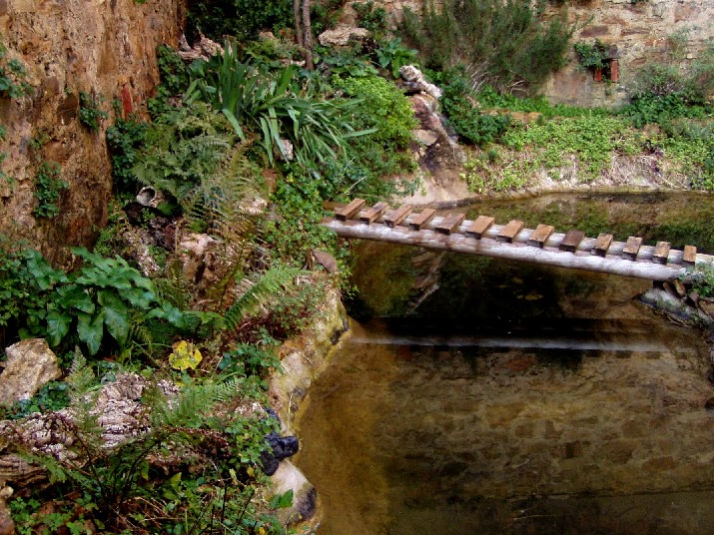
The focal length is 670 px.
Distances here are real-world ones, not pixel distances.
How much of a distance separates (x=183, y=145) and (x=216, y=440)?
2.93 m

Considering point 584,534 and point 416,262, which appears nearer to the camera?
point 584,534

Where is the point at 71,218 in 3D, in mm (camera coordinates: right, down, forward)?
(-1931, -334, 4487)

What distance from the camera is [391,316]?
5655mm

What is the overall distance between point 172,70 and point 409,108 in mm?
2688

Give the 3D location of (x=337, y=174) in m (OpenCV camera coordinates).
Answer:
(-0.20, -0.93, 6.63)

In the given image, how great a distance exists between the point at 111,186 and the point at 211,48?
2.85m

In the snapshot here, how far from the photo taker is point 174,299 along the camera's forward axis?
170 inches

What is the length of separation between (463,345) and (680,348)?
1709 mm

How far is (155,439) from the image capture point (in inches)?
119

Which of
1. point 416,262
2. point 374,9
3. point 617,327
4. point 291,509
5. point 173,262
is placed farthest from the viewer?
point 374,9

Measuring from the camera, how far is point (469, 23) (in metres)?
9.02

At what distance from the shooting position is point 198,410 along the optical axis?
10.8ft

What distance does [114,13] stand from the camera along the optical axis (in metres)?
5.54

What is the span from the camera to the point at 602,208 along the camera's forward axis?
7.69 metres

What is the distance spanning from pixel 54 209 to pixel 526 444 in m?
3.31

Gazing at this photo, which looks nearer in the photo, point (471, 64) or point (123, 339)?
point (123, 339)

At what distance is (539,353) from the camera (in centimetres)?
518

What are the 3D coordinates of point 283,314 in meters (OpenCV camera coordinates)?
(-0.54, 0.35, 4.87)

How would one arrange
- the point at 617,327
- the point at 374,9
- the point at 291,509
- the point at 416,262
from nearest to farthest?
the point at 291,509, the point at 617,327, the point at 416,262, the point at 374,9

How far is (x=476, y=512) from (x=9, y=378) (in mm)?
2623

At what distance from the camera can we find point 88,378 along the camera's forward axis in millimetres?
3175

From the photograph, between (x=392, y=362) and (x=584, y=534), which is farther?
(x=392, y=362)
